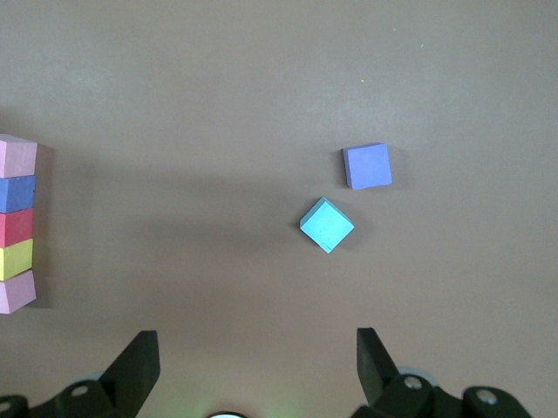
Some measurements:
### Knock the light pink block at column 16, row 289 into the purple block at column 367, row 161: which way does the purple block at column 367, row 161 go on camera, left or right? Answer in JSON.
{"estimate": "right"}

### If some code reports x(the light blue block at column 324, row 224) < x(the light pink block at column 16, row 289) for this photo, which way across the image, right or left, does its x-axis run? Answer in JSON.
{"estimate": "left"}

